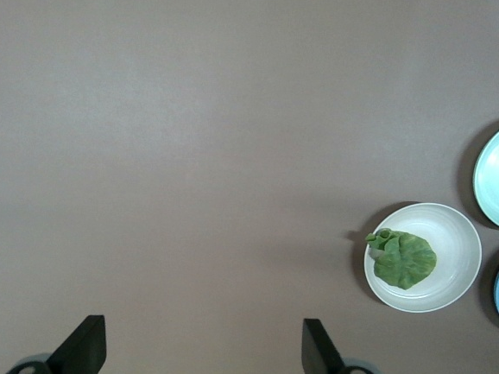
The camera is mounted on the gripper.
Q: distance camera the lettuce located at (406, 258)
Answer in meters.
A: 0.581
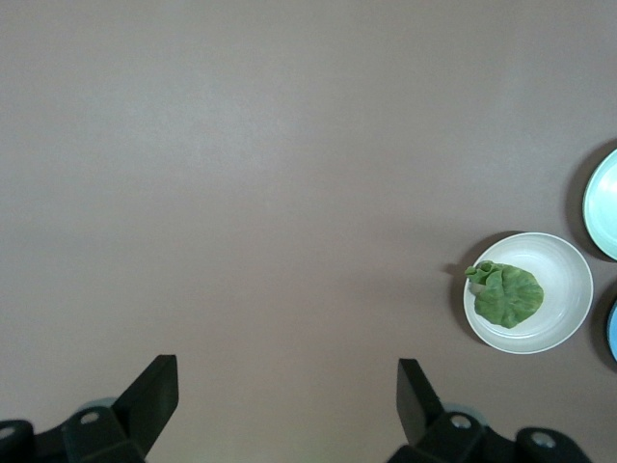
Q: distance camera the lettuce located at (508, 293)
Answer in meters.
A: 0.587
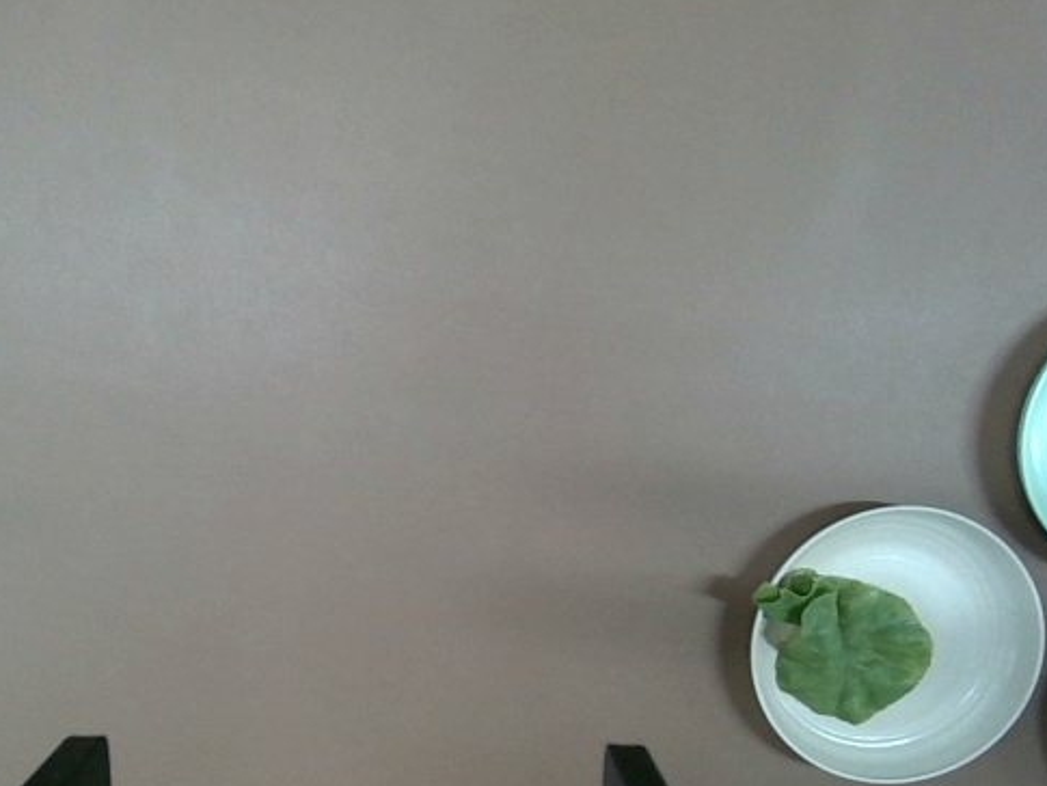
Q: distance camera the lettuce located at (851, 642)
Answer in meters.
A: 0.576
